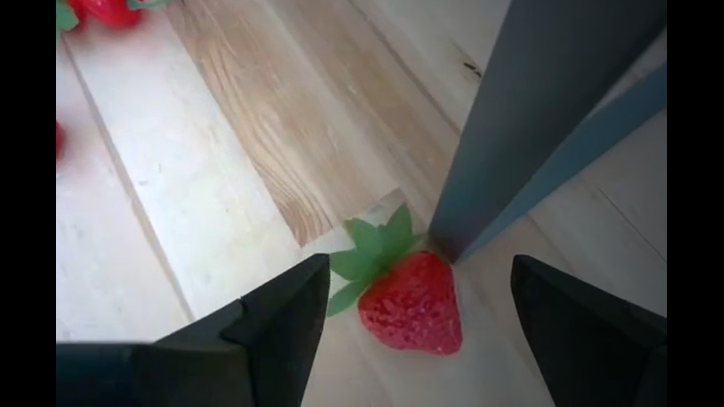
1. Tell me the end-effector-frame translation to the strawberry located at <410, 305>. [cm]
0 left, 1 down and 0 back
